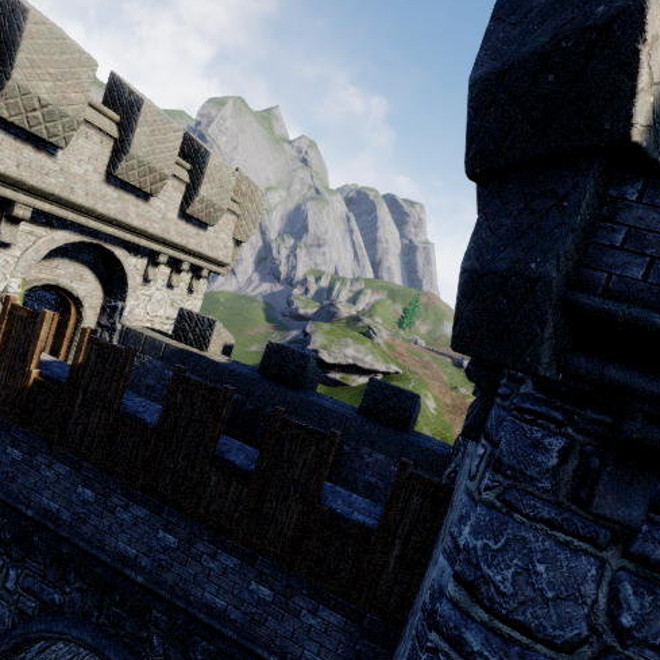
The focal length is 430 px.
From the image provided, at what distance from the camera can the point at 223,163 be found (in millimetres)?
13079

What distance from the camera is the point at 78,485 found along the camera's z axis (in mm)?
8077

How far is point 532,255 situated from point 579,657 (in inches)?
113

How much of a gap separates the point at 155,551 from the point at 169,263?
882 cm

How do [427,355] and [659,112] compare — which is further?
[427,355]

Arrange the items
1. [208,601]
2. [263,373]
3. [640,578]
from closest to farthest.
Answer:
[640,578], [208,601], [263,373]

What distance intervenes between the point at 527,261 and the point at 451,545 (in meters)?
2.40

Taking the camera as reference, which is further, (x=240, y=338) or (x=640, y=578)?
(x=240, y=338)

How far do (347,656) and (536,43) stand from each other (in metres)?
7.59

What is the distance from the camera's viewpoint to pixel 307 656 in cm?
639

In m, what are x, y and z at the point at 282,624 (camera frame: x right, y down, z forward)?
(-0.72, 4.60, 6.56)

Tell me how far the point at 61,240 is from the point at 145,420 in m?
5.32

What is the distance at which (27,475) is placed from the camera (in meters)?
8.50

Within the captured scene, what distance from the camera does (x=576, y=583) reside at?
292cm

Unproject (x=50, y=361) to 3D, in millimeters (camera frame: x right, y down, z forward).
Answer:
(-5825, 685, 9441)

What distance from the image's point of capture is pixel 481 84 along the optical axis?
327 centimetres

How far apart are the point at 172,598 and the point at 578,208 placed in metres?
8.10

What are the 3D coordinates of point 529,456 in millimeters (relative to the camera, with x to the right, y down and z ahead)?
(1516, 963, 3125)

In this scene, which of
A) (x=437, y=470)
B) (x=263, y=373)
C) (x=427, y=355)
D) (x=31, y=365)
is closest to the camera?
(x=31, y=365)

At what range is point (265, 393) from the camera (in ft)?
36.0

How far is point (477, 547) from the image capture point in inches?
128

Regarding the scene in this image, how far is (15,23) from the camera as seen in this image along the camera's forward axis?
7881 mm
